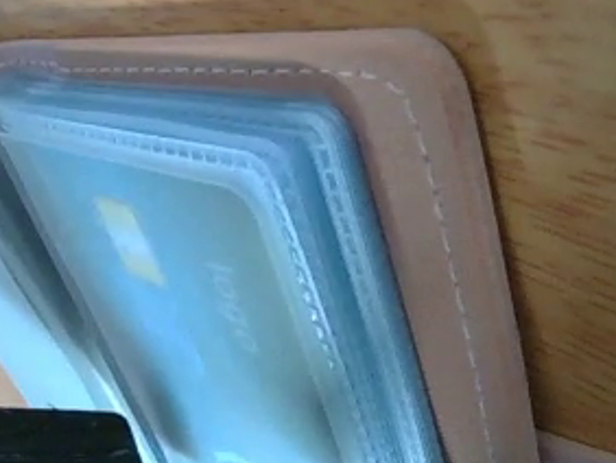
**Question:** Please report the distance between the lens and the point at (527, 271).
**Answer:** 7.1 centimetres.

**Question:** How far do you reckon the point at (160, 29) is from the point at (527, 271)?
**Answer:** 4.6 centimetres.

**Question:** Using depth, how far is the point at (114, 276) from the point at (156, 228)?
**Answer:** 2.0 centimetres.

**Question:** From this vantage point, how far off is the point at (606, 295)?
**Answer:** 6.7 centimetres.

